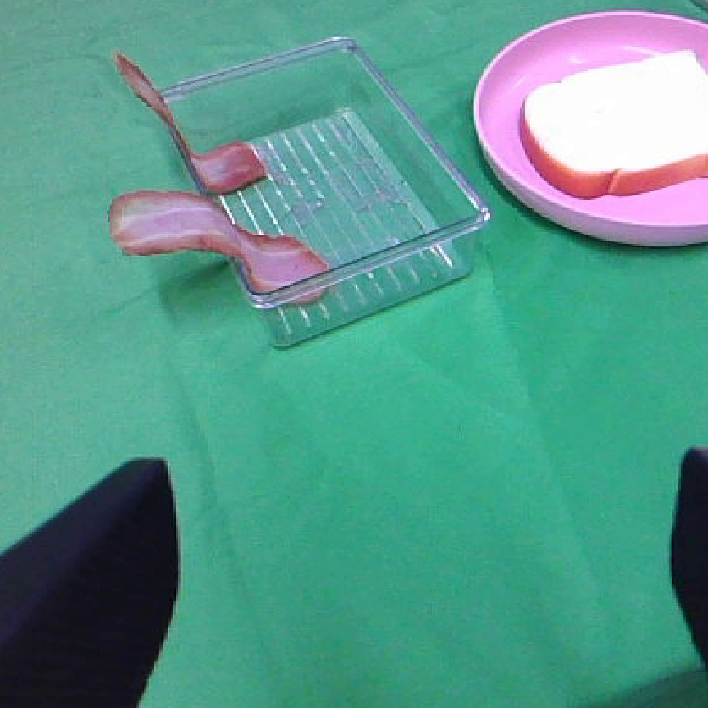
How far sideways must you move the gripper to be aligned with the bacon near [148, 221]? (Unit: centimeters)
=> Left by 12.8 cm
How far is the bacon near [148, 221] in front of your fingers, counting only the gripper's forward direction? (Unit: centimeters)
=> 29.2 cm
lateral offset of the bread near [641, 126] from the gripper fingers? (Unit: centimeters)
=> Right by 14.0 cm
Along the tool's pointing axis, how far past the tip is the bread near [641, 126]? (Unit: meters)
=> 0.413 m
